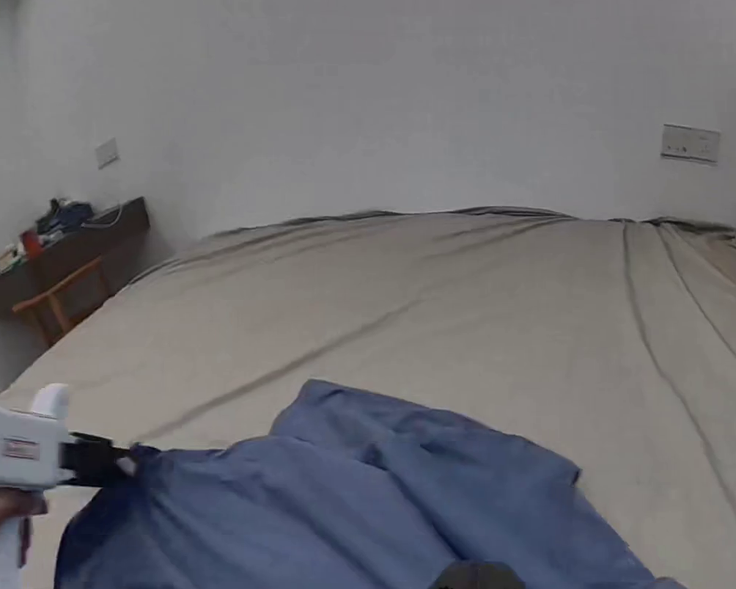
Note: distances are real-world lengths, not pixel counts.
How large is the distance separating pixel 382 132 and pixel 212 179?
2.262ft

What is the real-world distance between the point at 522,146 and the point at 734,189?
2.168ft

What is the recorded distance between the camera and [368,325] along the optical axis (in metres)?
0.682

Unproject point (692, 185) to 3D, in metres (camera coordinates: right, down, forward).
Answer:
(0.904, -0.381, 0.956)

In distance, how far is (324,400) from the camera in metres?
0.490

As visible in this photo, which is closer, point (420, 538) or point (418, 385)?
point (420, 538)

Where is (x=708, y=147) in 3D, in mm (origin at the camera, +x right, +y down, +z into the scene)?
(915, -496, 891)

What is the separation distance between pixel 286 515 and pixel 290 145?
1.278 metres

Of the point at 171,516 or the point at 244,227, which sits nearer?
the point at 171,516

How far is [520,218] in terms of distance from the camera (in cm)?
114.7

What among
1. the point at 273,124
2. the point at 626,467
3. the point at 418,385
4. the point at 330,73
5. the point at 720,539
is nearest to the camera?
the point at 720,539

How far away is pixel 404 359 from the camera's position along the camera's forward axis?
1.879ft

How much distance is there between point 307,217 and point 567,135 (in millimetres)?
880

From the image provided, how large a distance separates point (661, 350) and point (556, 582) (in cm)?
40.2

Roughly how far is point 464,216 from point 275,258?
55.1cm

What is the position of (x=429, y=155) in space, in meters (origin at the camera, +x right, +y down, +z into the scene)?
(0.168, -0.428, 1.239)

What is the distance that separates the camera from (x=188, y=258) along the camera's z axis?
4.536ft

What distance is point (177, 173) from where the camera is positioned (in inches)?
62.55

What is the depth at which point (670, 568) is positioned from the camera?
0.705 feet

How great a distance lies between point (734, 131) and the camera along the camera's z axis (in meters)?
0.836

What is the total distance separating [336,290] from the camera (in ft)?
2.773

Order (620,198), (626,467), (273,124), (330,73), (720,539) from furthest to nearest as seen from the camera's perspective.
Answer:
(273,124) > (330,73) > (620,198) > (626,467) > (720,539)
